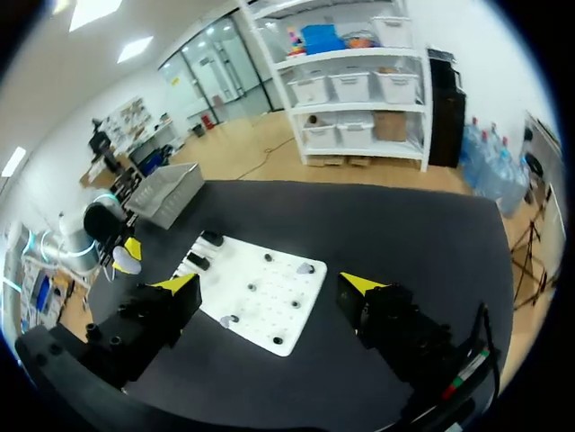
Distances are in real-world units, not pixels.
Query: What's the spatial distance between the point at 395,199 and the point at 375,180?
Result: Approx. 4.0 ft
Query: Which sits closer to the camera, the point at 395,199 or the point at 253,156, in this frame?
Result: The point at 395,199
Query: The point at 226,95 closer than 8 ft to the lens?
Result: No
